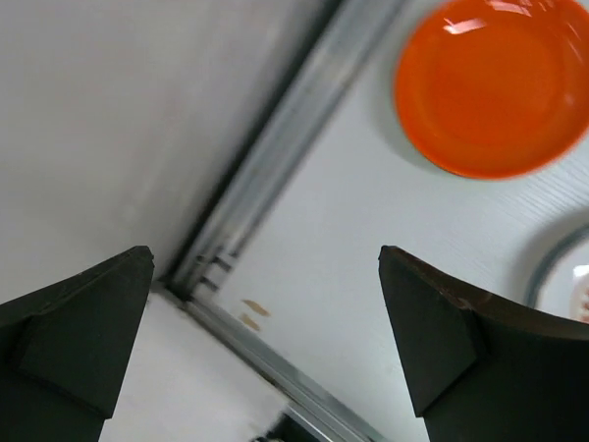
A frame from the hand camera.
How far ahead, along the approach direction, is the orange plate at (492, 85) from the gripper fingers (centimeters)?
20.2
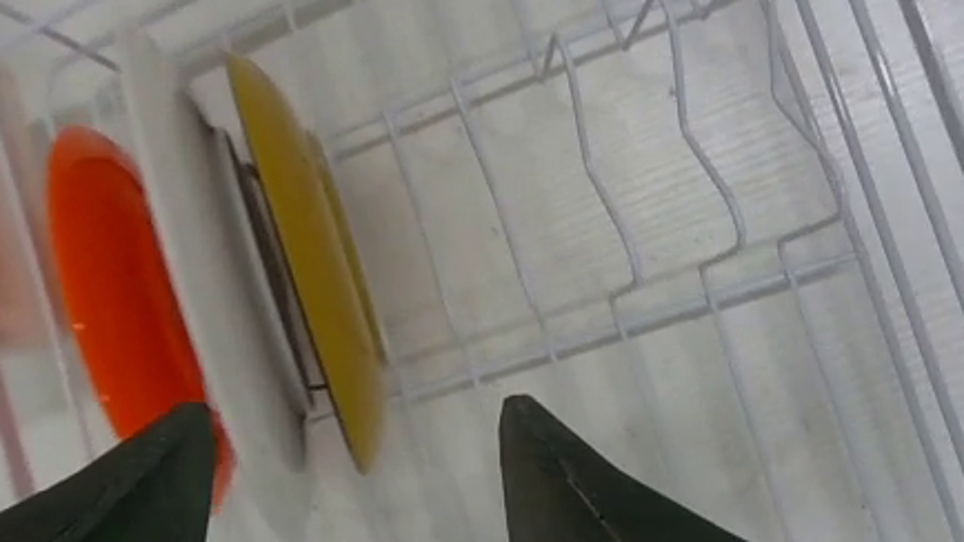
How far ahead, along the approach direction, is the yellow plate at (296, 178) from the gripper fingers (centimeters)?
10.8
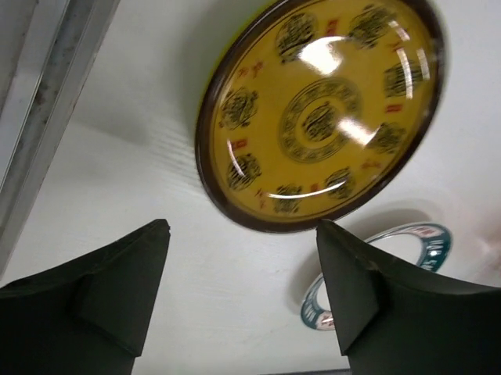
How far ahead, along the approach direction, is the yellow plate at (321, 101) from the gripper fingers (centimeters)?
6.5
